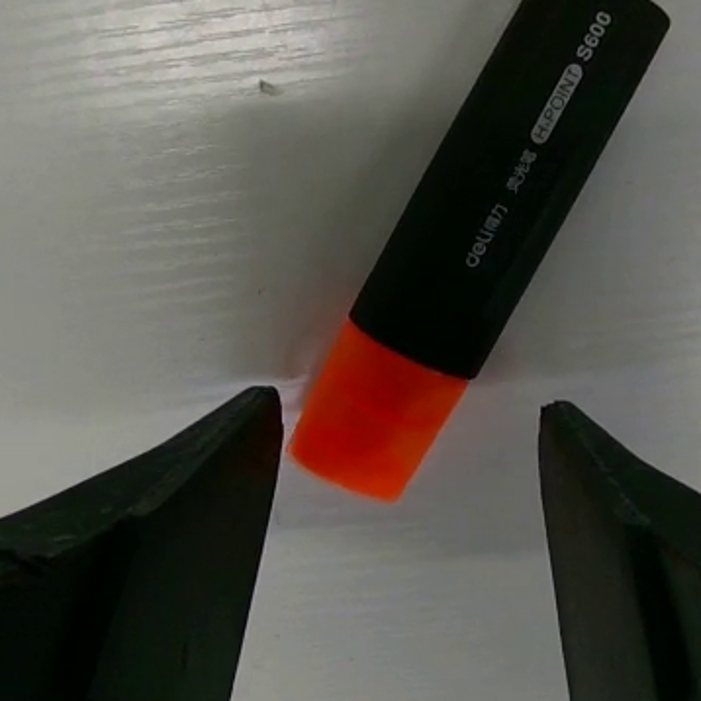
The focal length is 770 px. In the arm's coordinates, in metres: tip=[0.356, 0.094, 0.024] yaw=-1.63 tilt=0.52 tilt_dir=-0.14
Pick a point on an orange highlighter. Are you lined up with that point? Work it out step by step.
Orange highlighter: at (486, 222)
Spot straight below the gripper: (405, 412)
Offset right in the image ~ 0.015 m
Offset up in the image ~ 0.038 m
Image right, in the arm's axes = (cos(yaw), sin(yaw)) = (cos(-1.63), sin(-1.63)) = (-0.059, -0.998)
Image up, in the arm's axes = (-sin(yaw), cos(yaw)) = (0.998, -0.059)
Move = offset right * image right + offset up * image up = 0.015 * (-0.059, -0.998) + 0.038 * (0.998, -0.059) = (0.037, -0.017) m
Goal = tip + move = (0.356, 0.094) + (0.037, -0.017) = (0.393, 0.077) m
Distance to move = sqrt(0.037**2 + (-0.017)**2) = 0.041 m
Lined up (within 0.02 m)? 0.041 >= 0.02, so no
